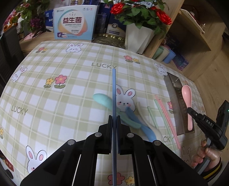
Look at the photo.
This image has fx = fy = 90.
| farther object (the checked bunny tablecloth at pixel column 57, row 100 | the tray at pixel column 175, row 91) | tray |
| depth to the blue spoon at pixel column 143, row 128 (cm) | 21.4 |
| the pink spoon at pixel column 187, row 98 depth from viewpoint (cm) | 21.1 |
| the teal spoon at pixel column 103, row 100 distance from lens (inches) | 9.1 |
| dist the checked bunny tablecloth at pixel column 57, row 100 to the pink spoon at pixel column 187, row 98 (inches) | 15.4 |
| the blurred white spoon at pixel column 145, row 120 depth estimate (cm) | 23.8 |
